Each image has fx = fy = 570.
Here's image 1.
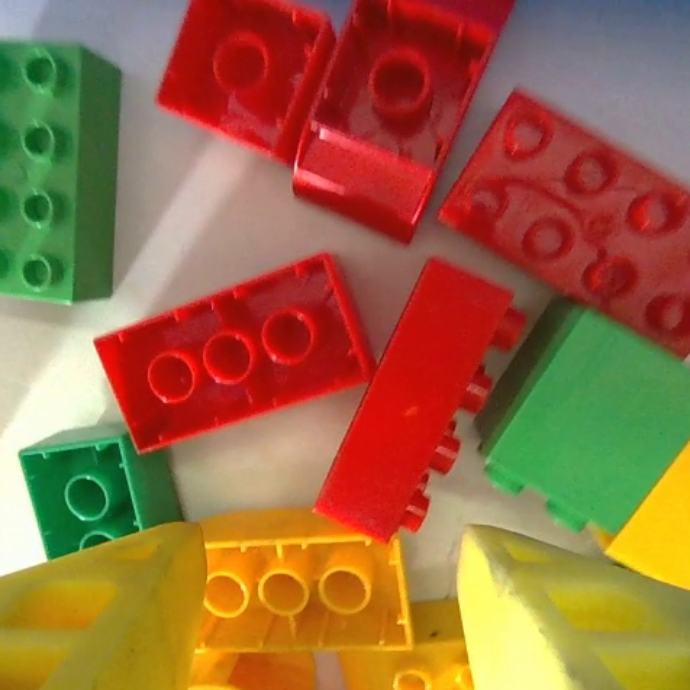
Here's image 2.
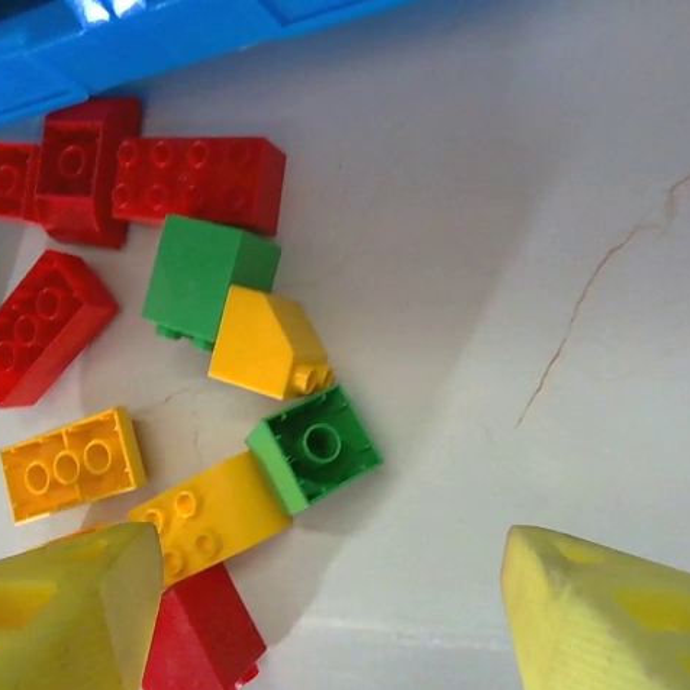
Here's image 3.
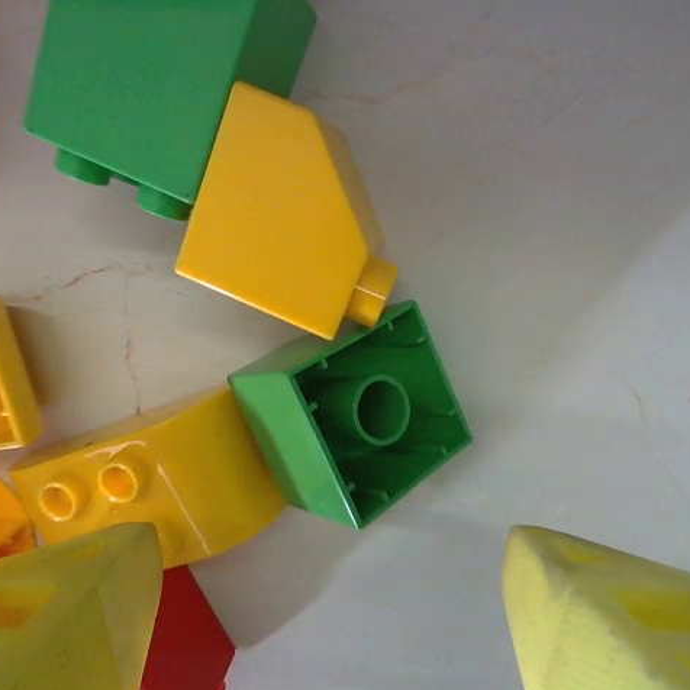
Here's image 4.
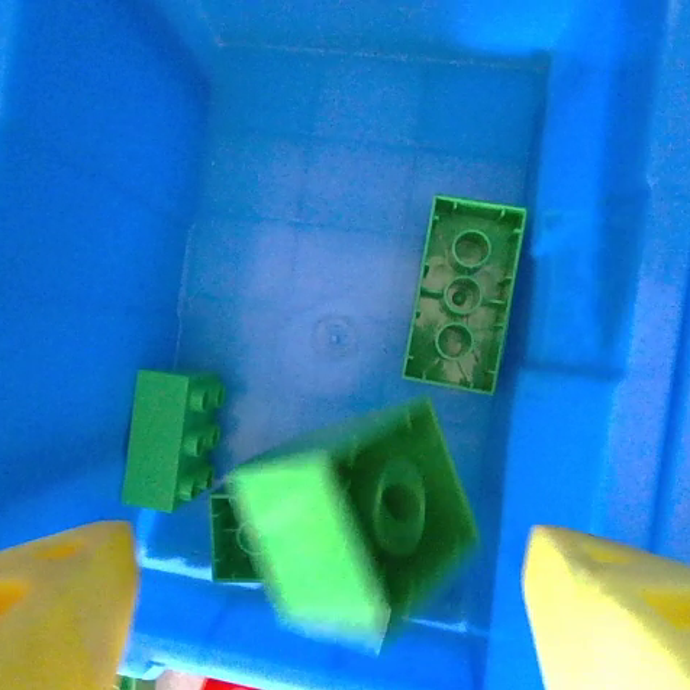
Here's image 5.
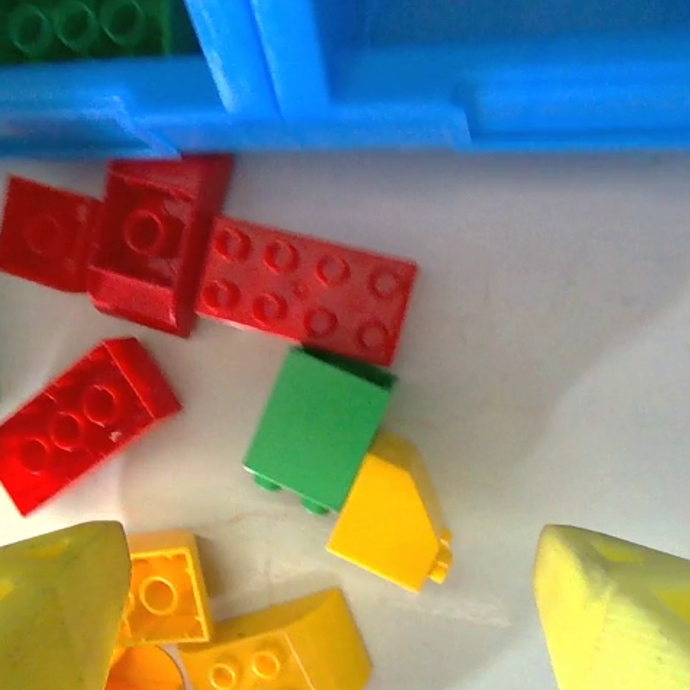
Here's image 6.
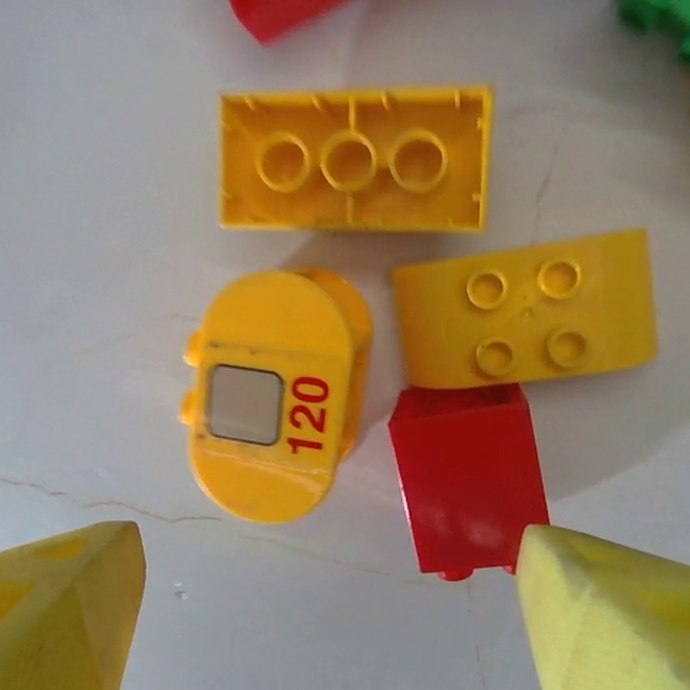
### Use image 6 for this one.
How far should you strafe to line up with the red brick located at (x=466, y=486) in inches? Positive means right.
+1.2

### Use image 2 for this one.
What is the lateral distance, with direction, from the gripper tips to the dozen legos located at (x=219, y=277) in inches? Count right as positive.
-1.5

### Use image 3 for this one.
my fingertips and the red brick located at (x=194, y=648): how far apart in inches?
2.6

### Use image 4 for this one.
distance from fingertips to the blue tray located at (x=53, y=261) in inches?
4.1

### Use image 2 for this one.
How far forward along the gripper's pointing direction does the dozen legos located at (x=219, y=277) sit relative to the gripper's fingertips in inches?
4.4

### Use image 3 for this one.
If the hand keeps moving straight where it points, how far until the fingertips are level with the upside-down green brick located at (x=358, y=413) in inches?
1.1

